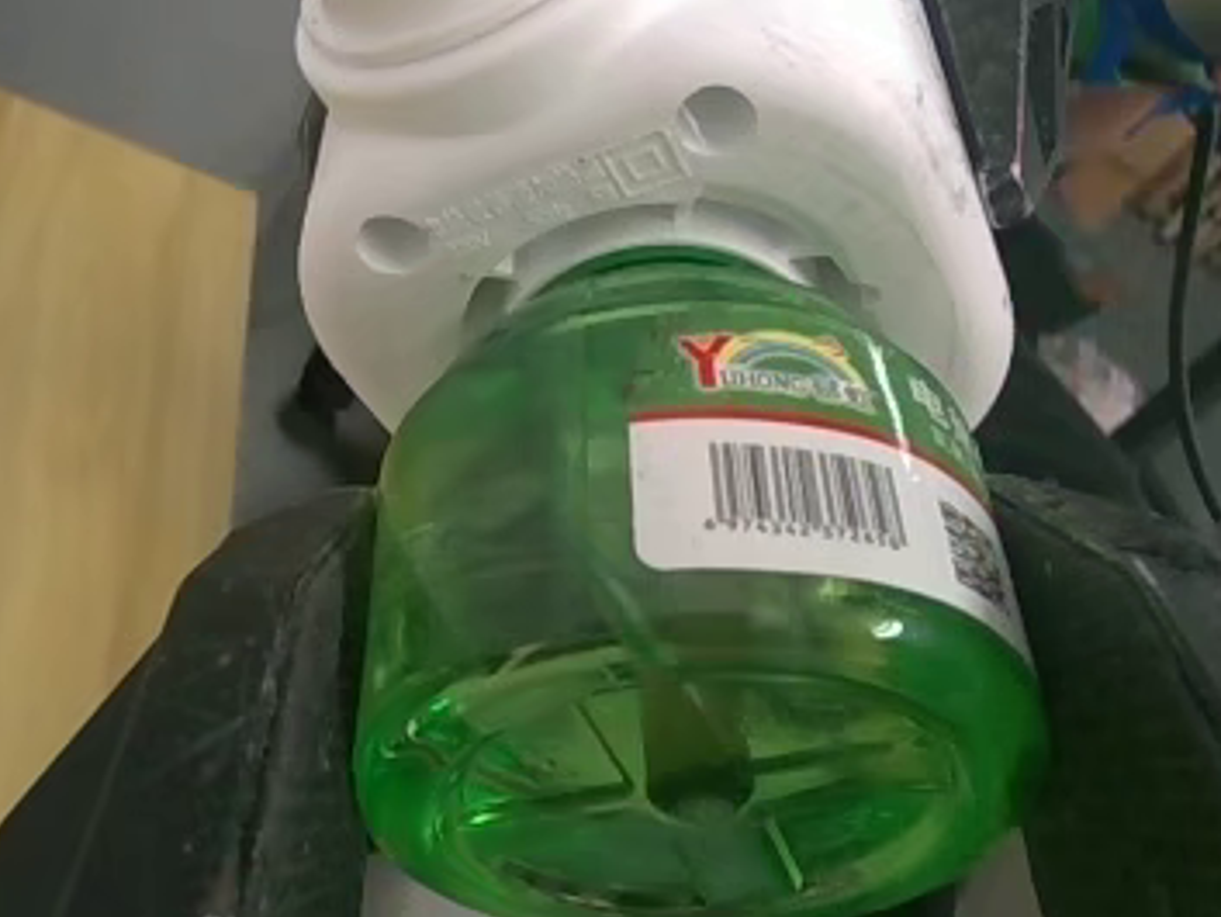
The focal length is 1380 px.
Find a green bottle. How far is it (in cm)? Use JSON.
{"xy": [679, 676], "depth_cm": 7.1}
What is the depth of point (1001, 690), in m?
0.076
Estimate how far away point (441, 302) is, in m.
0.103
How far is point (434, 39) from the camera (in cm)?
9.9
